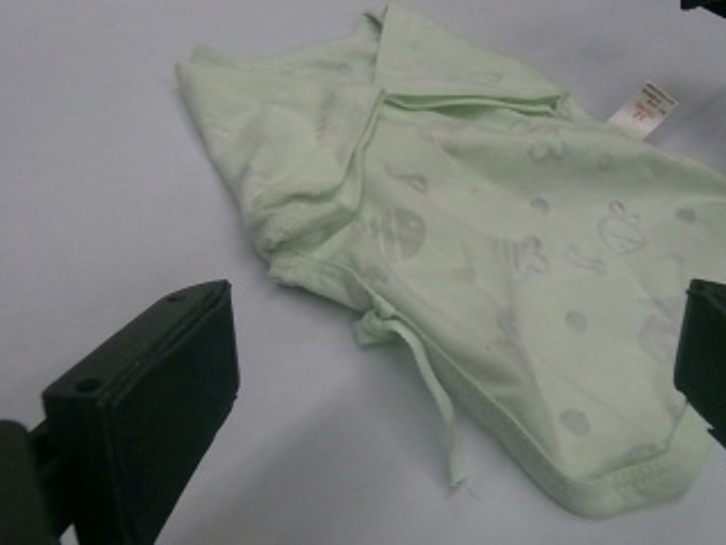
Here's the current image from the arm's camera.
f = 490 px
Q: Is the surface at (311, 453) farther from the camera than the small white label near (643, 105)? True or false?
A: False.
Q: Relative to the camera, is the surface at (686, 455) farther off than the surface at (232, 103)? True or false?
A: False.
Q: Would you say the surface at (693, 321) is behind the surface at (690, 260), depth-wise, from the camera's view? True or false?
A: False.
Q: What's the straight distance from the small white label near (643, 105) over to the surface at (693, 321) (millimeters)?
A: 220 mm.
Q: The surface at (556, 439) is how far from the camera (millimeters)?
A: 132 mm.
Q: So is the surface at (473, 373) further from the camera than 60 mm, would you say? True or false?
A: True.
